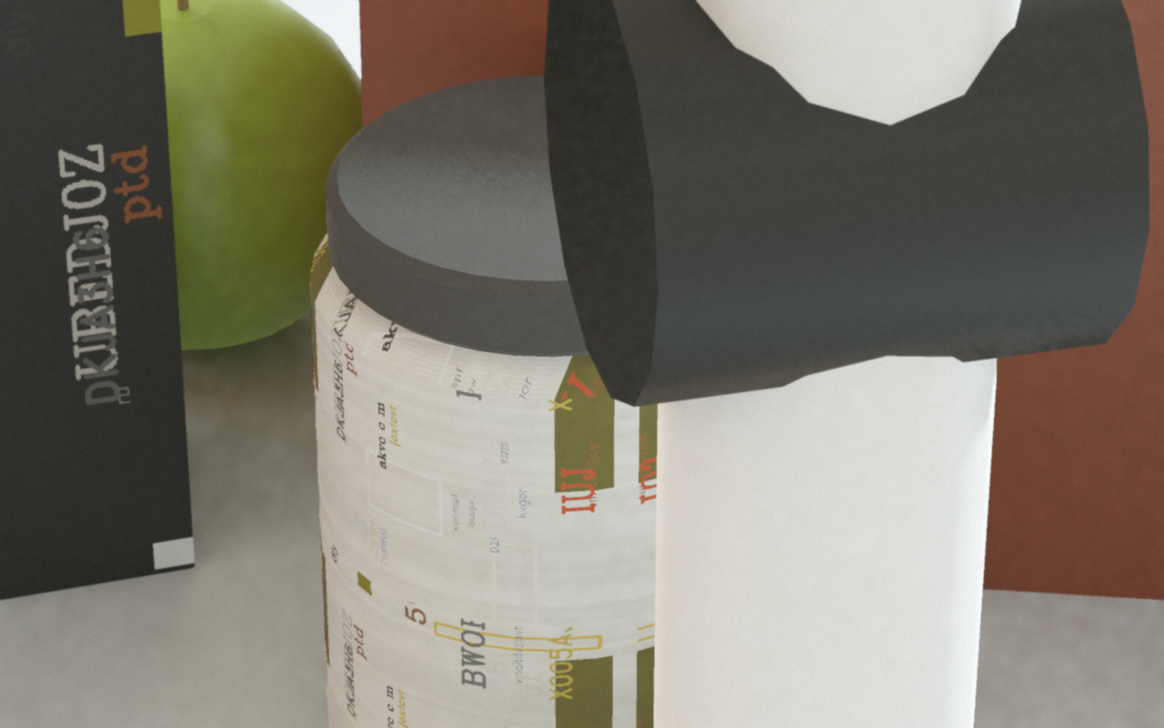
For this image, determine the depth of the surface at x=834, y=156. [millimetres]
517 mm
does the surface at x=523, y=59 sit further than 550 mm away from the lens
Yes
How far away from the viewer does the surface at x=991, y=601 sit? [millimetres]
799 mm
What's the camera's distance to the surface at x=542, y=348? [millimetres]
669 mm
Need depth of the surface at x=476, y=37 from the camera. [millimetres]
748 mm
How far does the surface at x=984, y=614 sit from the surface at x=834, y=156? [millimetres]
292 mm
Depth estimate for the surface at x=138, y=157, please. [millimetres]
755 mm
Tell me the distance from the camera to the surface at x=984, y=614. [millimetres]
795 mm
